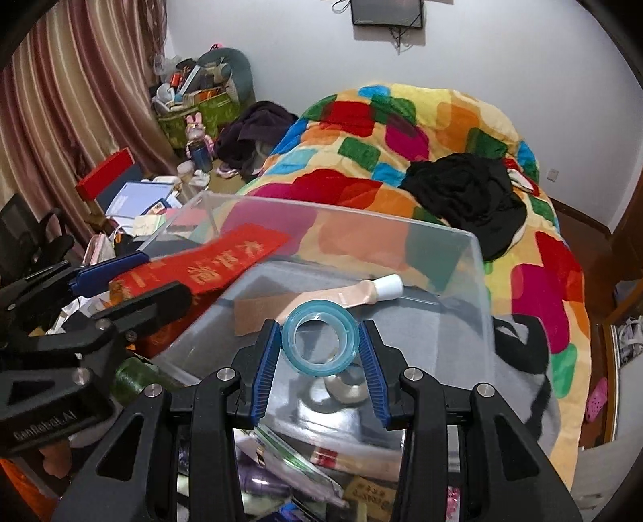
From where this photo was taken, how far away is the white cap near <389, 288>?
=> Around 20.0 cm.
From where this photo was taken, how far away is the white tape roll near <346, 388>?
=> Around 14.0 cm.
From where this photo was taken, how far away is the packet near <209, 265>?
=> Around 14.7 cm.
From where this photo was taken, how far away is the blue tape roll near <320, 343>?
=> Around 19.0 cm.
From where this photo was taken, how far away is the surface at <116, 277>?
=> Around 11.2 cm.
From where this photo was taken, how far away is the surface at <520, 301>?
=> Around 31.0 cm.
